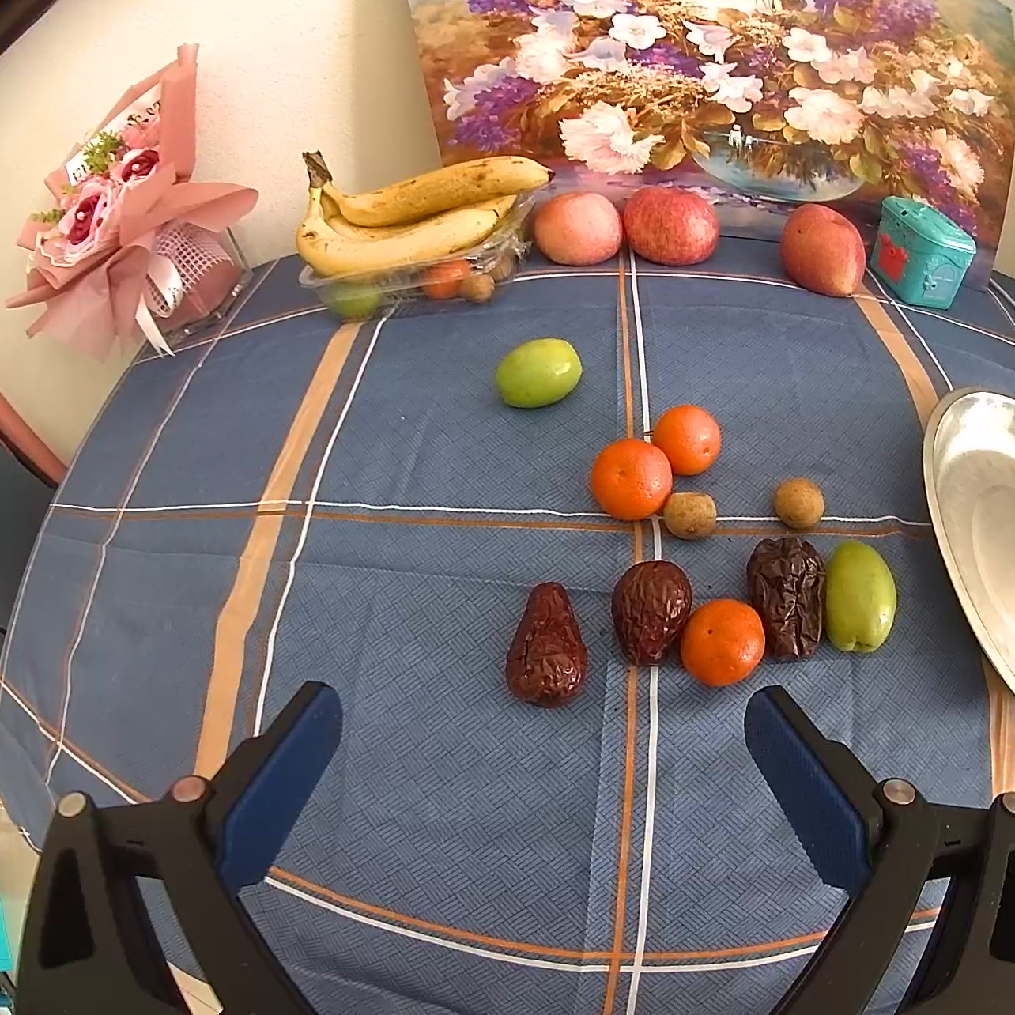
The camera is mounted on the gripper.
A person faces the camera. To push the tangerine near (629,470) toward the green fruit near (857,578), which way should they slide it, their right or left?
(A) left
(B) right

A

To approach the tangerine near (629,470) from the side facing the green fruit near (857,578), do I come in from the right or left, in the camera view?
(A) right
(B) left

A

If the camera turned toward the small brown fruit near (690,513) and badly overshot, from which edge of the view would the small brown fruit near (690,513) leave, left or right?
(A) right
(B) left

B

